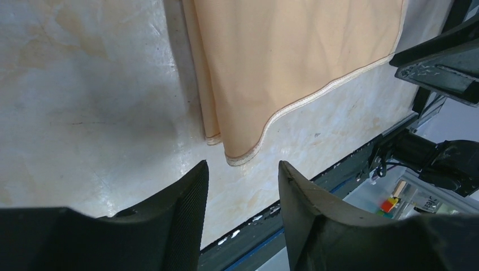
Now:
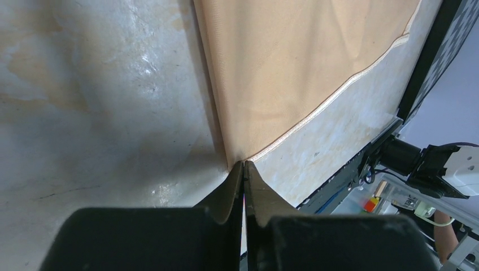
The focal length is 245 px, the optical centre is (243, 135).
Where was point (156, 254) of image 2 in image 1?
on the gripper
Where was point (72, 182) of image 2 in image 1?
[94, 116]
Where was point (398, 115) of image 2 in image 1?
[414, 109]
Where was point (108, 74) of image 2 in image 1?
[122, 32]
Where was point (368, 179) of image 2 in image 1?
[381, 173]
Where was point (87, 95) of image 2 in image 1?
[107, 46]
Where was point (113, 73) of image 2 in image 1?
[126, 31]
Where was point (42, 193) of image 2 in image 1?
[73, 120]
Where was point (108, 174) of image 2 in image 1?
[121, 115]
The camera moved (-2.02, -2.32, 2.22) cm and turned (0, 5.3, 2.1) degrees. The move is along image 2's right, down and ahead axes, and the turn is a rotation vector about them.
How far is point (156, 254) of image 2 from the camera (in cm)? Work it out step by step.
Match in image 1: it moves with the camera, so can't triangulate
Depth by eye ≈ 3.0 cm
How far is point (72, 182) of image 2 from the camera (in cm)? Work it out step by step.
Match in image 1: (94, 116)
Lens distortion: small
Corrected for the turn = (94, 116) rotated by (0, -5.3, -2.1) degrees = (60, 121)
Shift in y = 121 - 182 = -61 px
Pixels from centre = 121 - 135 = -14 px
Depth = (focal length * move down - pixels from centre * move ahead) / shift = (245 * (-2.32) - (-14) * 2.22) / (-61) = (-568.4 - (-31.08)) / (-61) = -537.32 / (-61) = 8.8 cm
